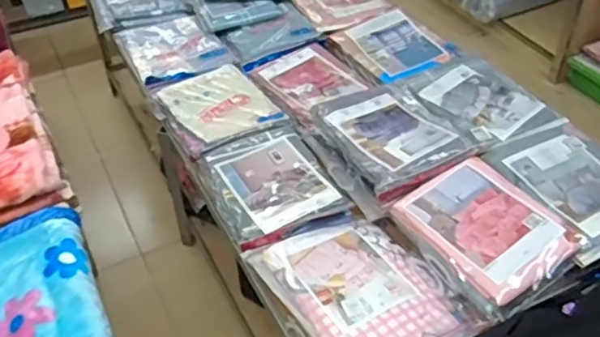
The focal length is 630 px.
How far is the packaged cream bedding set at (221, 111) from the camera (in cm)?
174.1
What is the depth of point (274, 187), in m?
1.501
